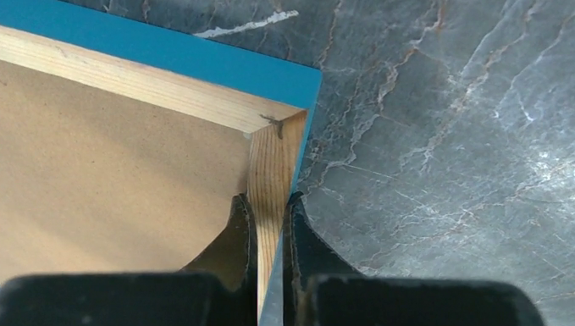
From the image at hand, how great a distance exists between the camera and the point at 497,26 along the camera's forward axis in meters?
0.090

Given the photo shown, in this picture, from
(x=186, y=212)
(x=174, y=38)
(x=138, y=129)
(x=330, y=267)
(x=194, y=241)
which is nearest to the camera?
(x=330, y=267)

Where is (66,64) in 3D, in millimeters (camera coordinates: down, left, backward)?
(-34, 77, -124)

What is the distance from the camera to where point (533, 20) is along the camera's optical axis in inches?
3.41

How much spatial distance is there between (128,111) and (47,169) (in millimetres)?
87

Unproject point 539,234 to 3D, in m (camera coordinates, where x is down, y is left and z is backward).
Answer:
(0.026, -0.091, -0.135)

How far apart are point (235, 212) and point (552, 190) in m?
0.103

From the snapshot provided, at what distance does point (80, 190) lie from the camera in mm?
199

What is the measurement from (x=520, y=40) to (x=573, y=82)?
0.019 meters

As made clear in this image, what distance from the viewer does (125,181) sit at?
0.589 feet

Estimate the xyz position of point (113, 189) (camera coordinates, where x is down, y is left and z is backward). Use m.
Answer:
(0.014, 0.091, -0.188)

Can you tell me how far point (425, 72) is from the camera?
0.337 feet

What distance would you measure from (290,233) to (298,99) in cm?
3.9

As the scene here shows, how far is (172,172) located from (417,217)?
106 mm

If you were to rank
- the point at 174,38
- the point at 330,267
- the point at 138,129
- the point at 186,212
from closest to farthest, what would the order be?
the point at 330,267
the point at 174,38
the point at 138,129
the point at 186,212

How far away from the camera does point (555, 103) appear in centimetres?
9.9

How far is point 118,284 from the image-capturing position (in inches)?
1.30

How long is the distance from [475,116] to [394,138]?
0.025 metres

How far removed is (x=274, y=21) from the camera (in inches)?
4.08

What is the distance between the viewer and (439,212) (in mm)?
141

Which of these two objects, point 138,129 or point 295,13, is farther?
point 138,129

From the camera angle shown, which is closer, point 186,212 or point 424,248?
point 424,248

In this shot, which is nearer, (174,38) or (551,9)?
(551,9)
